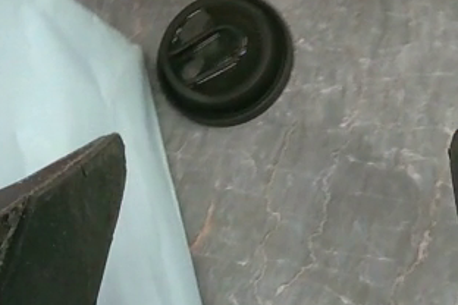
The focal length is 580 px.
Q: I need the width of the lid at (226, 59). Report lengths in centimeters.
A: Around 8.6 centimeters across.
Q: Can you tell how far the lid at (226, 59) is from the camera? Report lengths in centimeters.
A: The lid at (226, 59) sits about 35.2 centimeters away.
